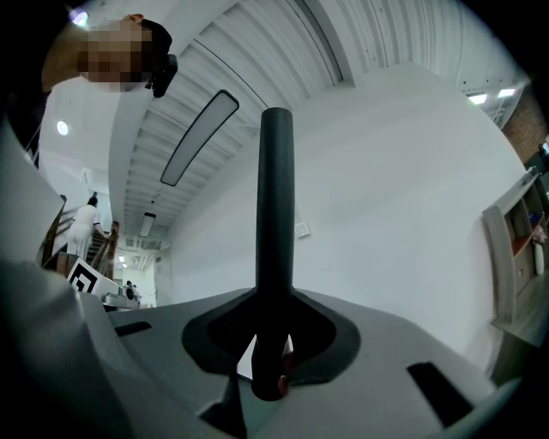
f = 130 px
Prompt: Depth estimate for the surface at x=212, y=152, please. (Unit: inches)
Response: 56.7

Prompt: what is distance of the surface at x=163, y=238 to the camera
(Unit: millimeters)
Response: 2731

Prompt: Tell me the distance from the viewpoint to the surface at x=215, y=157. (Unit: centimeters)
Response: 152.3

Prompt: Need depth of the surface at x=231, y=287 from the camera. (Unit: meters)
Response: 1.069

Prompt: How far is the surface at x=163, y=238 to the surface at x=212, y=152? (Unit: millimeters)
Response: 2797

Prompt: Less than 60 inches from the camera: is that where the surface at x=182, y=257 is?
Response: no

